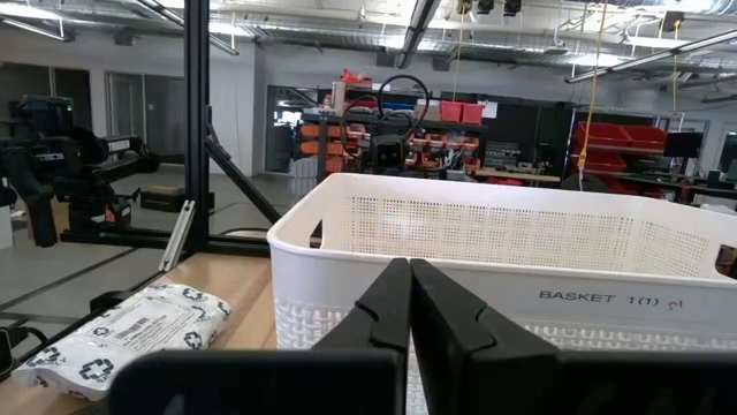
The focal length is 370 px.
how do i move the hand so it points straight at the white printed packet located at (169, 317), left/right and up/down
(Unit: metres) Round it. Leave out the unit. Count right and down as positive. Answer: [-0.24, 0.21]
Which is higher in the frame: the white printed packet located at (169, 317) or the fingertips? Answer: the fingertips
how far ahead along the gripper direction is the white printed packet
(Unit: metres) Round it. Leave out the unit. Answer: 0.26
